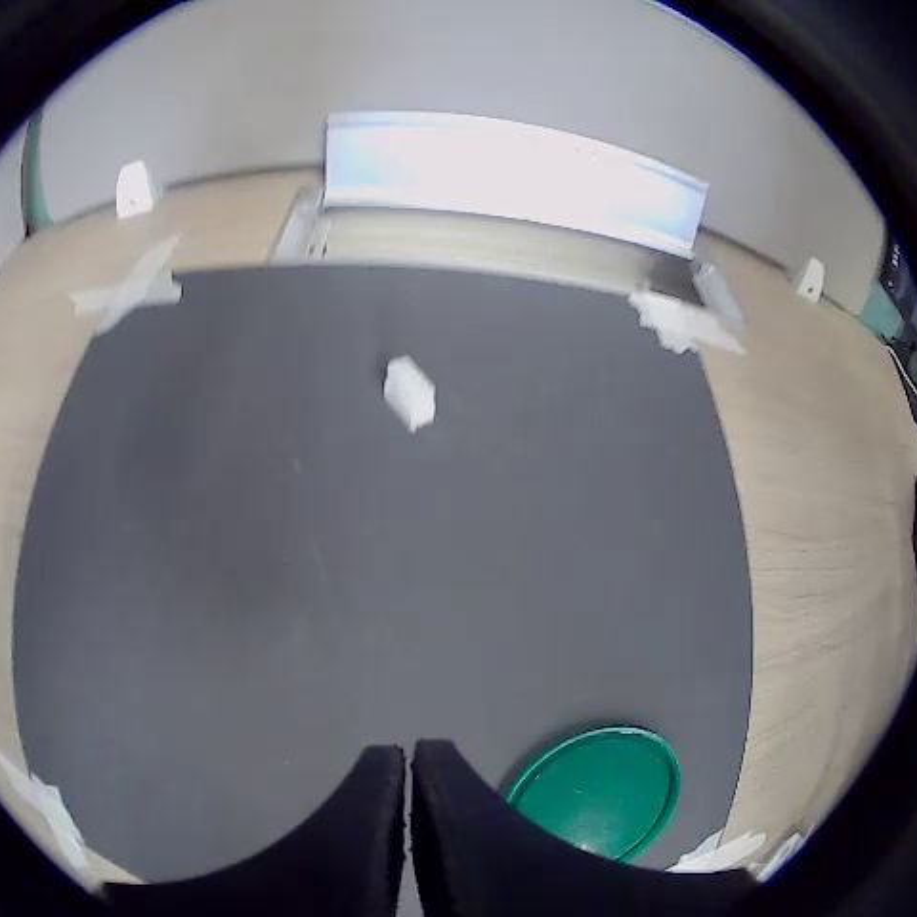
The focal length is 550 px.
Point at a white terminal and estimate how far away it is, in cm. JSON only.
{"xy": [409, 394], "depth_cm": 23.8}
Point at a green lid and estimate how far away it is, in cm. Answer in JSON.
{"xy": [597, 788], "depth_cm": 17.5}
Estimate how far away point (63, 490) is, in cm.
21.8
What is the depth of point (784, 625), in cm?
21.5
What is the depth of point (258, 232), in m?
0.33
